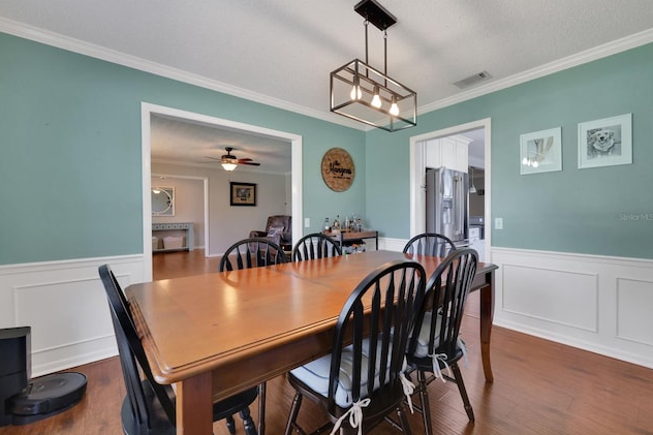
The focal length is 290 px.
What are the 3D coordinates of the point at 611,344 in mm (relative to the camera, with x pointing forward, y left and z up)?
(2303, -2284, -1021)

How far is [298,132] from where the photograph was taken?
3557mm

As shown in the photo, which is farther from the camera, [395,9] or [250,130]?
[250,130]

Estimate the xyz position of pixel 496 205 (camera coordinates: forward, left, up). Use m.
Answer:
(2.97, -1.76, 0.13)

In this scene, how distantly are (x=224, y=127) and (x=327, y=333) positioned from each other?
2.64 meters

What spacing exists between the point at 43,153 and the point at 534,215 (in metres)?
4.13

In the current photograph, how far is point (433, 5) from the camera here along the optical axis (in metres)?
1.81

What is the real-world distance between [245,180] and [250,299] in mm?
7391

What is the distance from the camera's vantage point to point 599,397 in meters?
1.79

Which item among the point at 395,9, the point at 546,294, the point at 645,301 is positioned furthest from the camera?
the point at 546,294

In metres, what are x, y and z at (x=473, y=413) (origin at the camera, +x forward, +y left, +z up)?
(1.65, -0.85, -1.13)

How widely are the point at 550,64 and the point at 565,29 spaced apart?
0.56 m

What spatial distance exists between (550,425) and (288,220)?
593cm

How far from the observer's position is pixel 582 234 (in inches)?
97.0

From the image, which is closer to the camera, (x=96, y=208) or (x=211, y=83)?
(x=96, y=208)

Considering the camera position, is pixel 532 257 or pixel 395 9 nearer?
pixel 395 9

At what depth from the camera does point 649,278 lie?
2166mm

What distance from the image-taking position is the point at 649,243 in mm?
2169

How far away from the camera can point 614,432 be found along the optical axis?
1.50 meters

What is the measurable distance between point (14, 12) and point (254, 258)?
237cm

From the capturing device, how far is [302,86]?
9.73ft

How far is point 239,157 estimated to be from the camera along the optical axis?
6552 mm

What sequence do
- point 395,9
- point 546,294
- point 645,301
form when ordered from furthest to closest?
point 546,294 > point 645,301 > point 395,9
